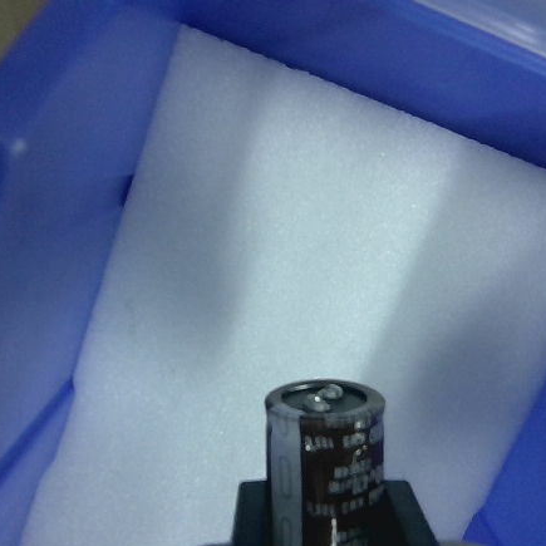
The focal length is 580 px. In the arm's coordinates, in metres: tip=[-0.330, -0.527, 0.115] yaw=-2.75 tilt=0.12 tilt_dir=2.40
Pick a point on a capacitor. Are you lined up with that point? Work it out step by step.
Capacitor: at (323, 423)
Where the gripper would land: (324, 515)
Offset right in the picture ~ -0.003 m
Offset up in the picture ~ 0.037 m
Picture right, in the arm's axes = (cos(yaw), sin(yaw)) = (cos(-2.75), sin(-2.75)) = (-0.924, -0.382)
Picture up, in the arm's axes = (-sin(yaw), cos(yaw)) = (0.382, -0.924)
Move = offset right * picture right + offset up * picture up = -0.003 * (-0.924, -0.382) + 0.037 * (0.382, -0.924) = (0.017, -0.033) m
Target = tip + move = (-0.330, -0.527) + (0.017, -0.033) = (-0.313, -0.560) m
Distance to move = sqrt(0.017**2 + (-0.033)**2) = 0.037 m
Lined up (within 0.02 m)? 0.037 >= 0.02, so no
